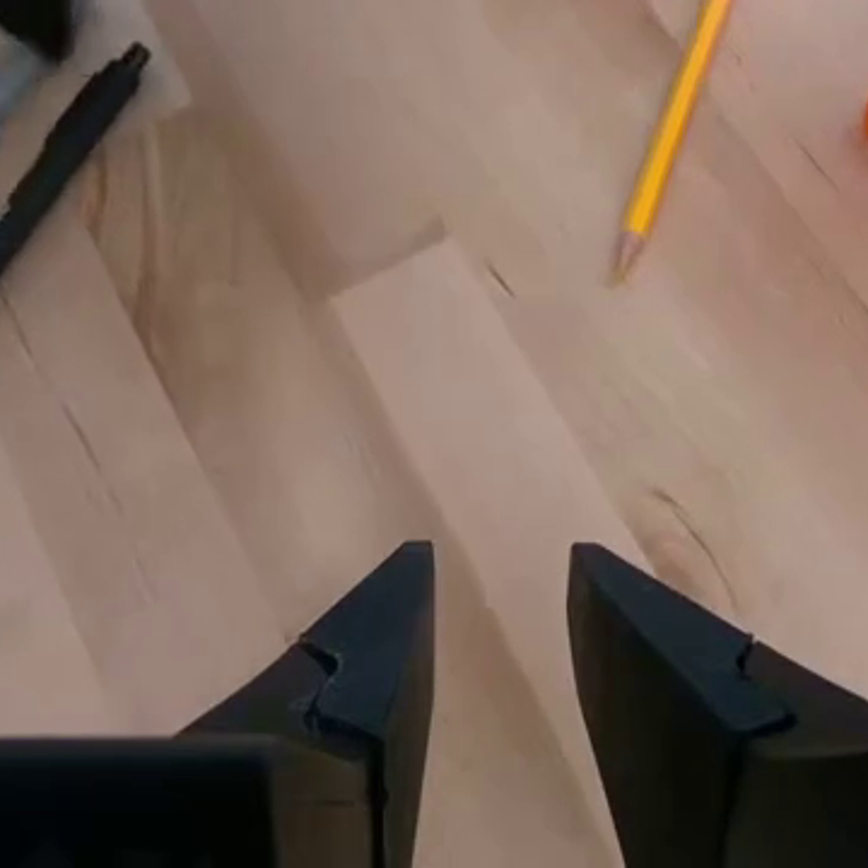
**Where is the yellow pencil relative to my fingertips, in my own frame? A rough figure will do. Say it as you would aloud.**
Right seven centimetres, up eight centimetres, forward seventeen centimetres.

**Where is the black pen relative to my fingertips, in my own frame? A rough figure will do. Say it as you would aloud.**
Left eleven centimetres, up six centimetres, forward sixteen centimetres.

